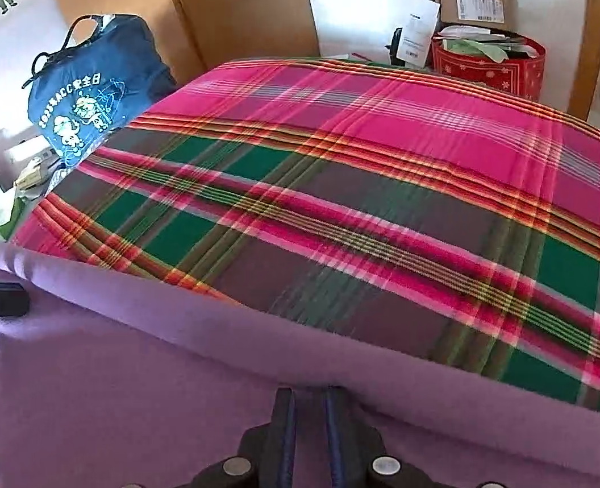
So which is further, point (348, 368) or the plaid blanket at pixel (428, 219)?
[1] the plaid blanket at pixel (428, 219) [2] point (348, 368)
1
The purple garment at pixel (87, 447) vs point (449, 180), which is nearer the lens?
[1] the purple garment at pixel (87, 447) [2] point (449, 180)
1
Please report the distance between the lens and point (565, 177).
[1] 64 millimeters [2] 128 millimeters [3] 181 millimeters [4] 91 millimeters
3
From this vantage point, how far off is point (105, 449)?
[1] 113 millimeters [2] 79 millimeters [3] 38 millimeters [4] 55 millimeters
1
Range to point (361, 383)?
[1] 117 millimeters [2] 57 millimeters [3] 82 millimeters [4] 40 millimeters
1
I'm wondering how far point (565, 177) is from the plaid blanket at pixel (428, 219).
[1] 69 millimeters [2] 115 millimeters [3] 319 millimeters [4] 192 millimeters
2
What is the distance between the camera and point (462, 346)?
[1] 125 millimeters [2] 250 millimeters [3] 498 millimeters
1
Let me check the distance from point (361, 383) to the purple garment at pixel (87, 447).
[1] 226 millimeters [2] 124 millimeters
2
